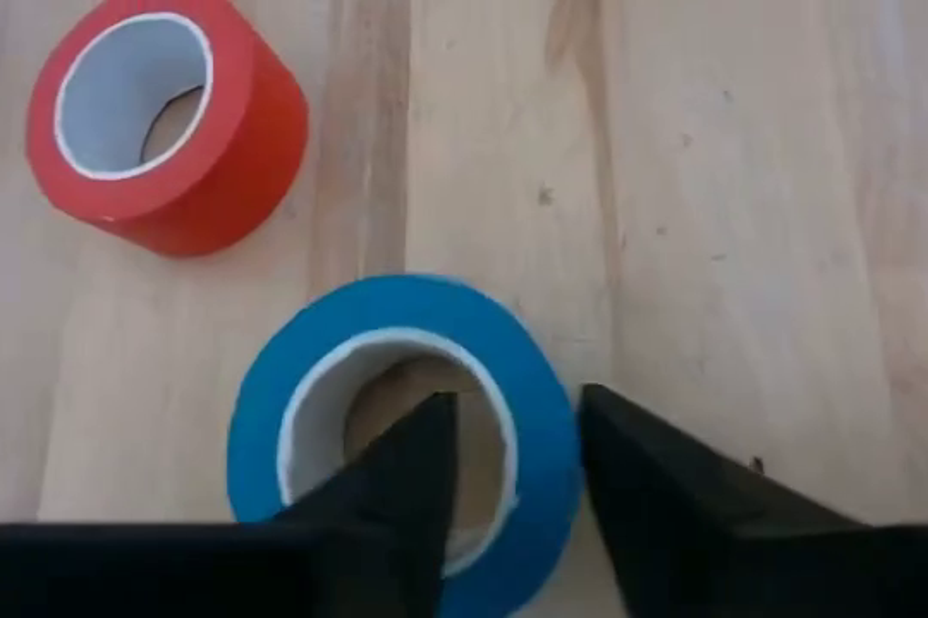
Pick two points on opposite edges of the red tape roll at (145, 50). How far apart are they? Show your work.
Physical span ≈ 5.4 cm
Edges: (28, 127), (306, 127)
Apparent span = 306 − 28 = 278 px
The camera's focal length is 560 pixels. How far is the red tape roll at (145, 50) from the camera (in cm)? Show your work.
Depth = focal length × physical span / apparent span = 560 × 5.4 / 278 = 10.9 cm
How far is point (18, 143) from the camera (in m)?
0.127
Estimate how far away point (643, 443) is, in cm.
7.8
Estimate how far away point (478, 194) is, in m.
0.108
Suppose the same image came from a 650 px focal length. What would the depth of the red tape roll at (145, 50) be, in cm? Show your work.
Depth = focal length × physical span / apparent span = 650 × 5.4 / 278 = 12.6 cm
